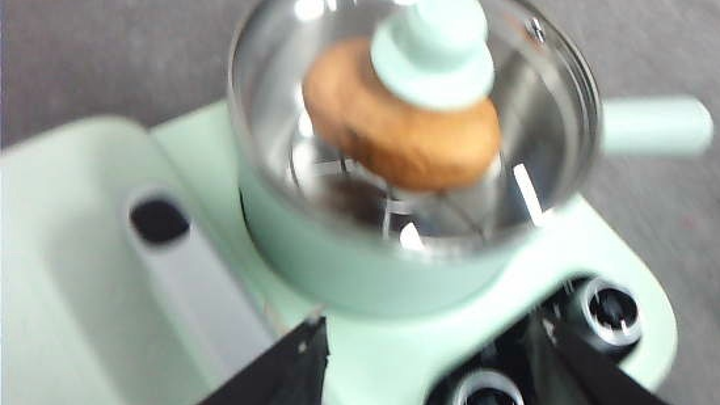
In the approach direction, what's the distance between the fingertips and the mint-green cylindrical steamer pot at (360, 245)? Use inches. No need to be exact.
4 in.
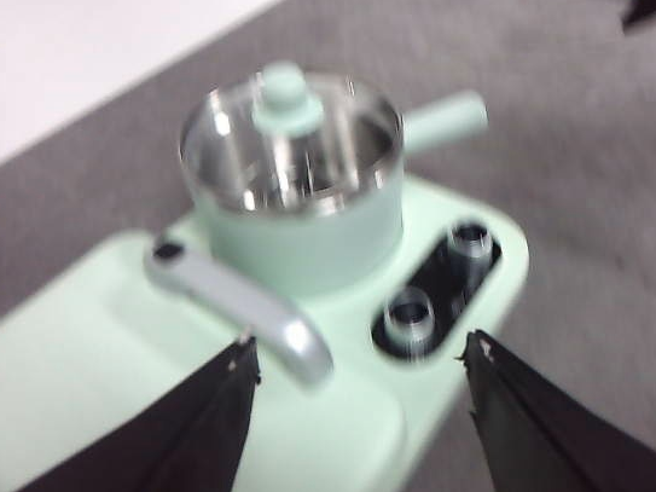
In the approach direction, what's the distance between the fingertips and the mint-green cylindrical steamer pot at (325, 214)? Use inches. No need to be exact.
9 in.
